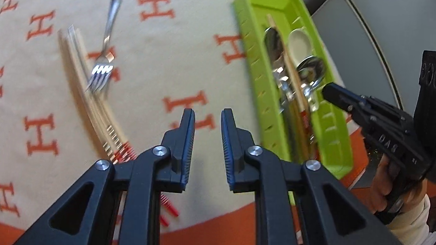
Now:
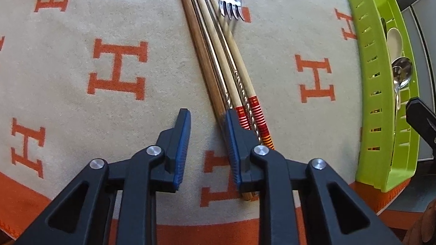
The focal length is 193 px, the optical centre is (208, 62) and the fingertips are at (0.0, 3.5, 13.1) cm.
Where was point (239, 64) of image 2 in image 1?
[110, 120]
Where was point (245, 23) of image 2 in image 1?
[116, 83]
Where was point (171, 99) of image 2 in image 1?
[74, 152]
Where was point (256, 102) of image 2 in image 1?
[129, 146]
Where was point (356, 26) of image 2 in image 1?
[244, 44]
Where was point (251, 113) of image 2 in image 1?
[126, 155]
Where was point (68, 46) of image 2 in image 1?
[10, 124]
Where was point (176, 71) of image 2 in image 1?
[73, 132]
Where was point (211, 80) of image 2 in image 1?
[95, 135]
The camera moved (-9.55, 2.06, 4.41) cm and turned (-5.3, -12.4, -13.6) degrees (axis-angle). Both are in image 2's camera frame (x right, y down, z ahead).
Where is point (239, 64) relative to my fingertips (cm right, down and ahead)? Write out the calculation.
In image 1: (110, 120)
Lens distortion: too large to triangulate
Estimated depth: about 15.3 cm
Right of the camera = (x - centre x) * depth / focal length = (239 - 208) * 15.3 / 193 = 2.5 cm
Down from the camera = (y - centre y) * depth / focal length = (64 - 62) * 15.3 / 193 = 0.2 cm
Offset = (right, down, depth) - fingertips = (2.5, 0.2, 15.3) - (0.0, 3.5, 13.1) = (2.5, -3.3, 2.2) cm
Is that point where the fingertips would close? no
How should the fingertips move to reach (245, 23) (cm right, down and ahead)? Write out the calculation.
In image 1: (116, 83)
Lens distortion: too large to triangulate
Estimated depth: about 17.7 cm
Right of the camera = (x - centre x) * depth / focal length = (245 - 208) * 17.7 / 193 = 3.4 cm
Down from the camera = (y - centre y) * depth / focal length = (23 - 62) * 17.7 / 193 = -3.6 cm
Offset = (right, down, depth) - fingertips = (3.4, -3.6, 17.7) - (0.0, 3.5, 13.1) = (3.4, -7.1, 4.6) cm
Is that point where the fingertips would close? no
